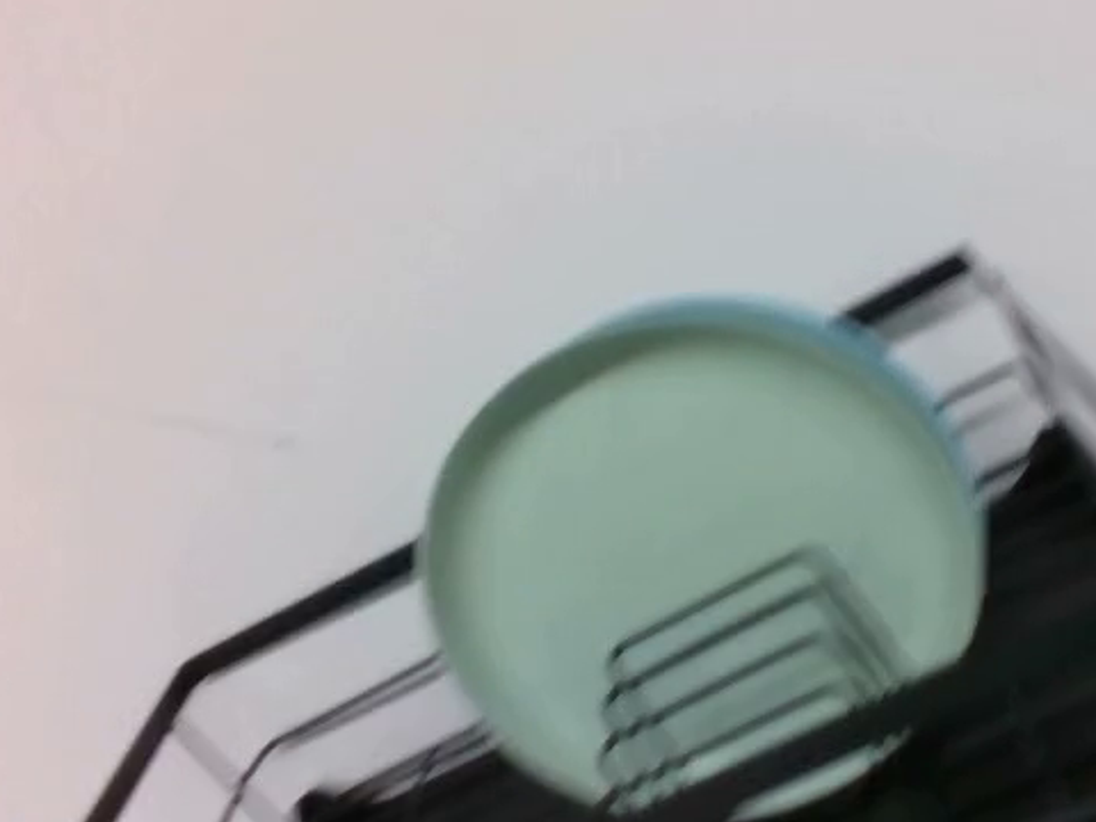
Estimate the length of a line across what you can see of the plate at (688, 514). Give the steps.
Actual span ≈ 19.2 cm
Opposite edges: (444, 651), (942, 418)
Span in pixels = √((942 − 444)² + (651 − 418)²) = 550 px
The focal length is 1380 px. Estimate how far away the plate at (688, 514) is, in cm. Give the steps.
Distance from the camera = focal length × actual span / span in pixels = 1380 × 19.2 / 550 = 48.2 cm
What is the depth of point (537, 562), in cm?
49.8
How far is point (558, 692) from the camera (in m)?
0.503
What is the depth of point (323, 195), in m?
0.535
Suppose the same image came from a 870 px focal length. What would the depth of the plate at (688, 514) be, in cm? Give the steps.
Distance from the camera = focal length × actual span / span in pixels = 870 × 19.2 / 550 = 30.4 cm
